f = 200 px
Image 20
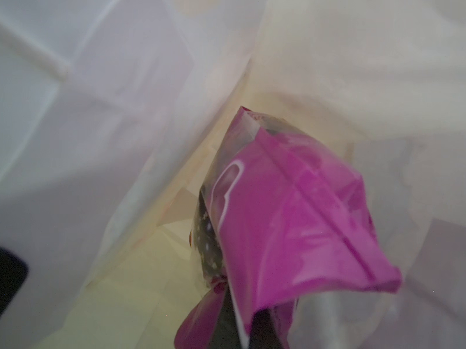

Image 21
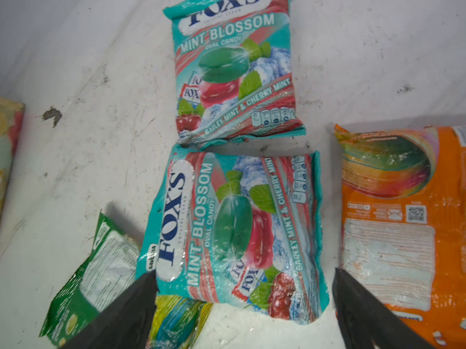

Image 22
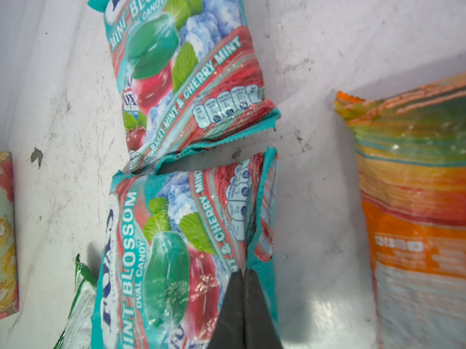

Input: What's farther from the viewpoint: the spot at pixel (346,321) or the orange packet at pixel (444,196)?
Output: spot at pixel (346,321)
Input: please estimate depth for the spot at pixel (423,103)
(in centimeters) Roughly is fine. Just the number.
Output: 7
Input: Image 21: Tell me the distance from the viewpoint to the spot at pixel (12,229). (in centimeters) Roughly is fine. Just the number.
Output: 27
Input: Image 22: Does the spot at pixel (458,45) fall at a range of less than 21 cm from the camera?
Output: yes
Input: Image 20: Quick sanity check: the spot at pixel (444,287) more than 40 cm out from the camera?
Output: no
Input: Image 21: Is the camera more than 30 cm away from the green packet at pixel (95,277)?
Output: no
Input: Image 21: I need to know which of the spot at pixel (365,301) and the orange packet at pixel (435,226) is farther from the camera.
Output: orange packet at pixel (435,226)
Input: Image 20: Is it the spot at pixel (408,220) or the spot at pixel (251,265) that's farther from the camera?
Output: spot at pixel (408,220)
